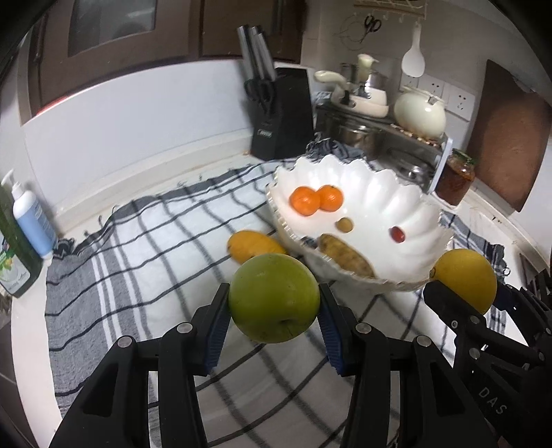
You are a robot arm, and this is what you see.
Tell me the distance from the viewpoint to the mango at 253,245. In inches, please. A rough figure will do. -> 10 inches from the camera.
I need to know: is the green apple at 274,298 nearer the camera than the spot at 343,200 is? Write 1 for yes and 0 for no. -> 1
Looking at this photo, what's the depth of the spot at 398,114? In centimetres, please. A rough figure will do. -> That's 44 centimetres.
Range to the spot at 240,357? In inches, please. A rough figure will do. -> That's 7 inches.
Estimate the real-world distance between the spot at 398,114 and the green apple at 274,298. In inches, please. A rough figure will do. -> roughly 24 inches
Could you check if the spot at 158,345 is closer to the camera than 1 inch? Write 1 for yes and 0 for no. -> 0
